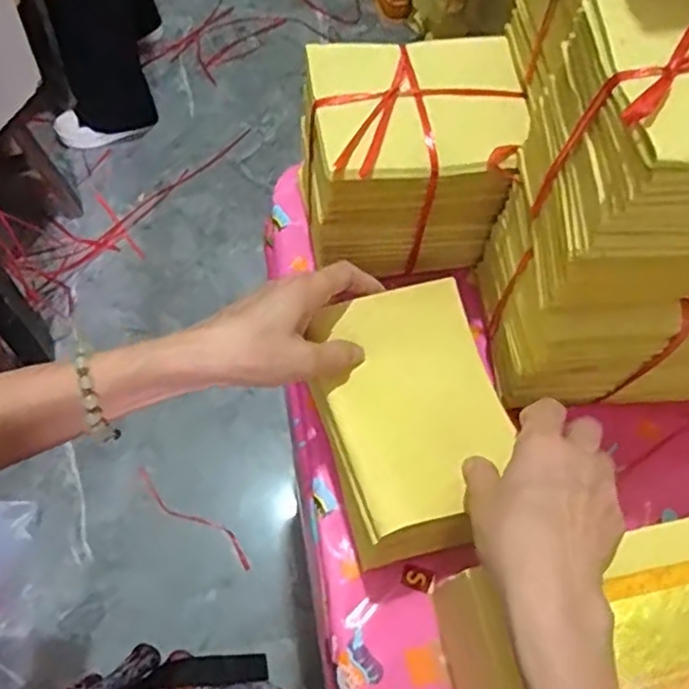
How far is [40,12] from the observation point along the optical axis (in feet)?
4.109

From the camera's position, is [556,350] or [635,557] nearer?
[635,557]

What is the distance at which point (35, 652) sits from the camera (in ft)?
3.508

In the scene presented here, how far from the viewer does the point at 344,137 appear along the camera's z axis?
0.434 m

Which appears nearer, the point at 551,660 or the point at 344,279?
the point at 551,660

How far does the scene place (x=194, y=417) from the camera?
1.250 m

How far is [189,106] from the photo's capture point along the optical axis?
157.9 cm

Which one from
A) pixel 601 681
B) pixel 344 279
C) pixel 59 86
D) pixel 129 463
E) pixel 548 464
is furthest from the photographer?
pixel 59 86

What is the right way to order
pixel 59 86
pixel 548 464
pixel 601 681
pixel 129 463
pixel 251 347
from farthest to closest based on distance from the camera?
pixel 59 86, pixel 129 463, pixel 251 347, pixel 548 464, pixel 601 681

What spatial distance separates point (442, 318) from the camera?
465 millimetres

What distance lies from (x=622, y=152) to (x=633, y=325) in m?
0.137

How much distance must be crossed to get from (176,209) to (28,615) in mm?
843

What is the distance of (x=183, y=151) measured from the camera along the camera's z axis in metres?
1.511

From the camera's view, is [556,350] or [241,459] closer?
[556,350]

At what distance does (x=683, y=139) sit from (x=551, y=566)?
198 millimetres

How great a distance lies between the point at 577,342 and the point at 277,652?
855mm

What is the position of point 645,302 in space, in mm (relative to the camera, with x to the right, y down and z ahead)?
(180, -25, 394)

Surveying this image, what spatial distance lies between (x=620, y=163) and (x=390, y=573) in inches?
11.74

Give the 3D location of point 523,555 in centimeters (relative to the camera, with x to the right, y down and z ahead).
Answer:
(8.3, 9.8, 30.8)

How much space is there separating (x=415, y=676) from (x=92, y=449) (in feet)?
3.208

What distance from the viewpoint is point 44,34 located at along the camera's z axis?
1303 mm

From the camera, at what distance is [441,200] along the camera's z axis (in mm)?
467

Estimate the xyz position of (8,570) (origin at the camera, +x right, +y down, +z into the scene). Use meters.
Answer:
(-0.396, 0.267, 0.779)
